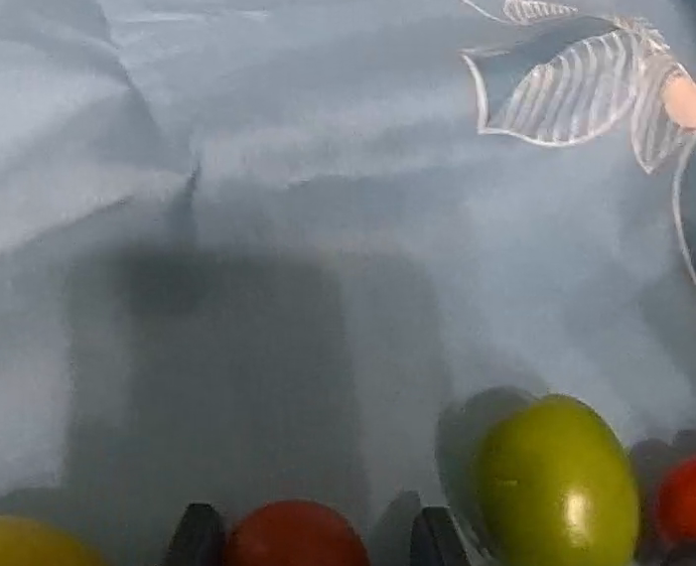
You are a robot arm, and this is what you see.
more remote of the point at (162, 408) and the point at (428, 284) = point at (428, 284)
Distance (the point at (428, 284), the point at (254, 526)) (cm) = 8
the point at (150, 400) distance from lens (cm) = 13
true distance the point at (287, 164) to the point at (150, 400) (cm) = 6
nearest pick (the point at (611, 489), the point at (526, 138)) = point at (611, 489)
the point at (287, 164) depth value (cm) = 15
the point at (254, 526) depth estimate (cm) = 10
